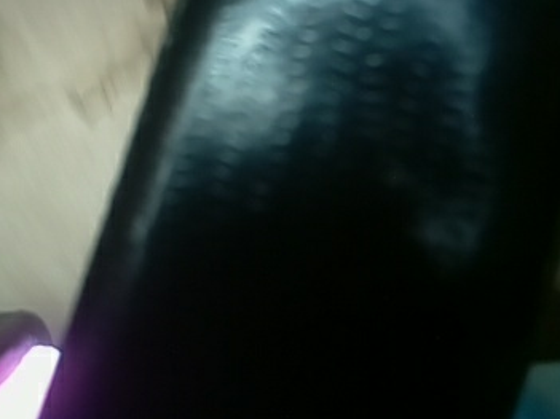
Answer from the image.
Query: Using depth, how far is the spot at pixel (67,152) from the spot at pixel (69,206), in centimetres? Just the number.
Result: 1.1
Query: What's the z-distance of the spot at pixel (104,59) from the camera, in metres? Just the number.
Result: 0.100
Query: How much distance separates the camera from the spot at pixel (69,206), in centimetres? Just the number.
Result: 9.9
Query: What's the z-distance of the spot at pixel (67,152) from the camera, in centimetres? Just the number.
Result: 9.9
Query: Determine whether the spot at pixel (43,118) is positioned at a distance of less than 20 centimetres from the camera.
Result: yes
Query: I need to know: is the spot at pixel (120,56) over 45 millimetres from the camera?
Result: yes
